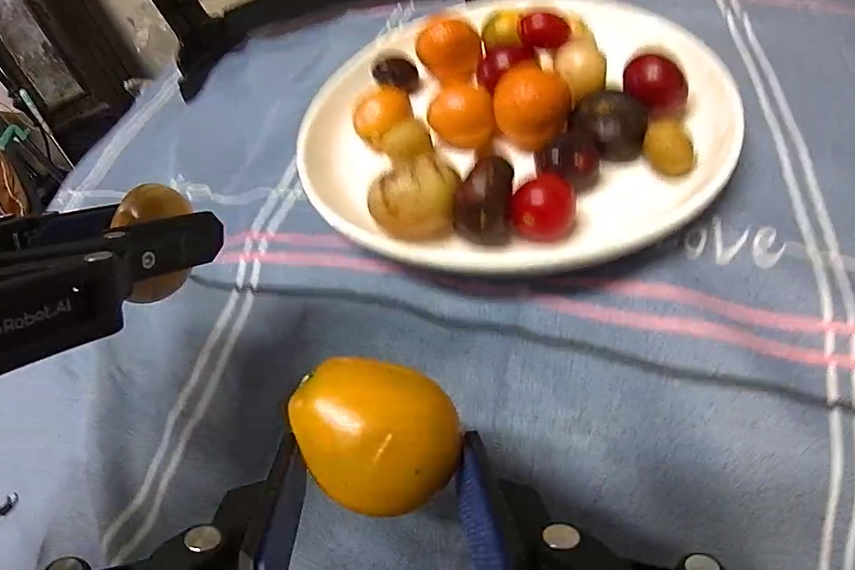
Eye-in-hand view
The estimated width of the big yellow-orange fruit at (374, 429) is 40 millimeters.
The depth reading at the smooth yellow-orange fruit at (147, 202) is 158 millimeters.
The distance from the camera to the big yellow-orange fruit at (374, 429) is 101 millimeters.
